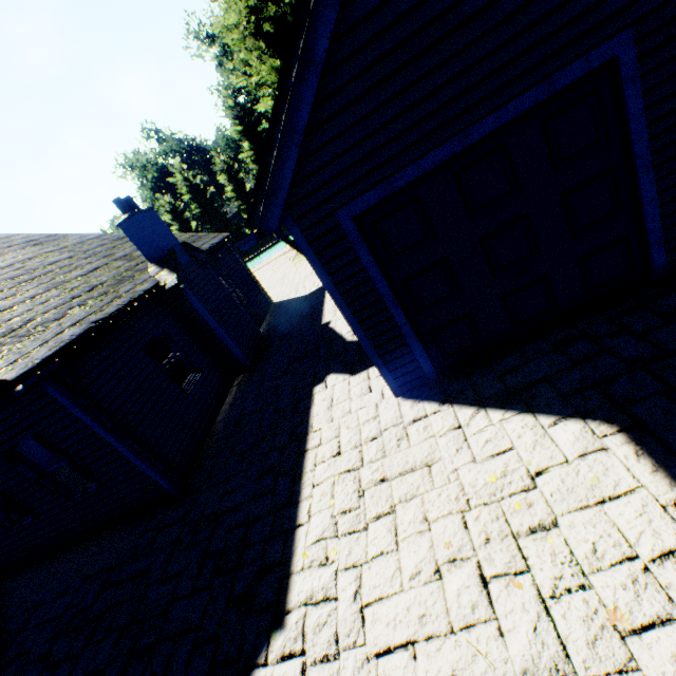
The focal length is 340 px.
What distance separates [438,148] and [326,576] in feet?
16.5

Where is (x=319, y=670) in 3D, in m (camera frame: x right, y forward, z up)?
(-0.17, 3.11, -3.06)

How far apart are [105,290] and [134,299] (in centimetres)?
81

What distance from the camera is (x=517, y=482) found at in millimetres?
3502

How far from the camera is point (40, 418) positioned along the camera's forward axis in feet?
19.4

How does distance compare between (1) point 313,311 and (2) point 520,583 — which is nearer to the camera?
(2) point 520,583

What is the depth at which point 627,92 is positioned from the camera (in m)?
3.66

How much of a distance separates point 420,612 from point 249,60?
41456 millimetres

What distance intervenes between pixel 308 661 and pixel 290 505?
189 centimetres

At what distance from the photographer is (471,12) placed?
133 inches

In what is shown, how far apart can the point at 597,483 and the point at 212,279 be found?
34.0 feet

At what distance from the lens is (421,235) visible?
443 cm

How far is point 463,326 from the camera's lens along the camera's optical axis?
16.6 feet

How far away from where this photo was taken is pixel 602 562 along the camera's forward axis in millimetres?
2668

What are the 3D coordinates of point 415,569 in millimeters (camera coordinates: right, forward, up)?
(770, 3354, -2300)

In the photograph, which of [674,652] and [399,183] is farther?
[399,183]

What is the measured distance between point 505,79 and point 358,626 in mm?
5758

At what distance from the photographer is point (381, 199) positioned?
4.18m

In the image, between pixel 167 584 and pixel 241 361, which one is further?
pixel 241 361

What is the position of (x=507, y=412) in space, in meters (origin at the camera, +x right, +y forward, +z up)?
(2.12, 4.23, -0.93)

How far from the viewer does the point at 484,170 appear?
407 centimetres

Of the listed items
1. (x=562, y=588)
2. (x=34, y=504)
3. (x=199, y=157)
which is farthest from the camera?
(x=199, y=157)

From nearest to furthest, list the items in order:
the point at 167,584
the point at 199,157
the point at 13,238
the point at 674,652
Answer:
the point at 674,652, the point at 167,584, the point at 13,238, the point at 199,157
